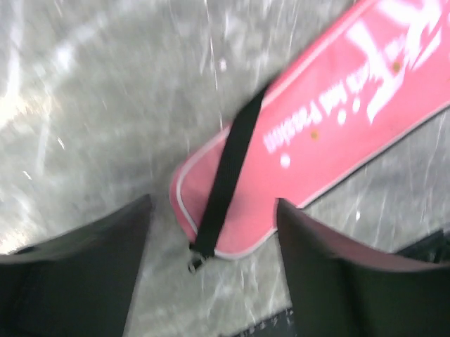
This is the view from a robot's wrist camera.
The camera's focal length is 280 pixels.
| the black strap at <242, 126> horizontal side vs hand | right |
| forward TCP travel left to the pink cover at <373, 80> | 0.177 m |
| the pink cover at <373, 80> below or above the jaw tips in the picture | above |
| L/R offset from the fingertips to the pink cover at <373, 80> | right 0.161 m |
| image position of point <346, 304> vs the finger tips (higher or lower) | lower |
